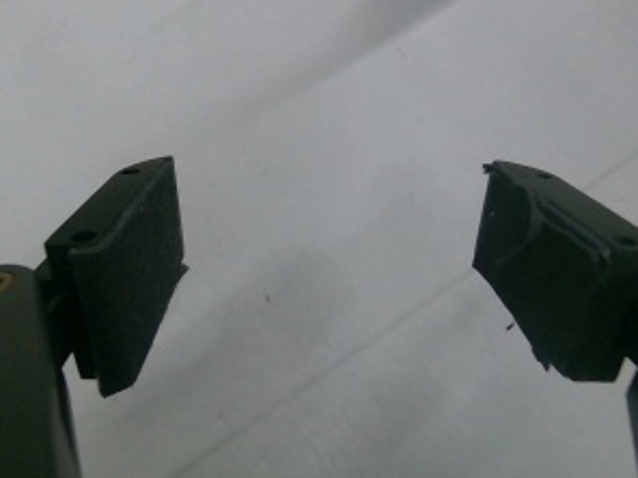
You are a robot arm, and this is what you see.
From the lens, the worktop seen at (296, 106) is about 165 millimeters away.
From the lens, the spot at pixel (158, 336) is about 133 millimeters away.
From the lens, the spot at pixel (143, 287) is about 89 millimeters away.
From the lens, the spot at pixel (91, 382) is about 128 millimeters away.
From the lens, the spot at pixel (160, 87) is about 168 millimeters away.
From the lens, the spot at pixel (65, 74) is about 171 millimeters away.
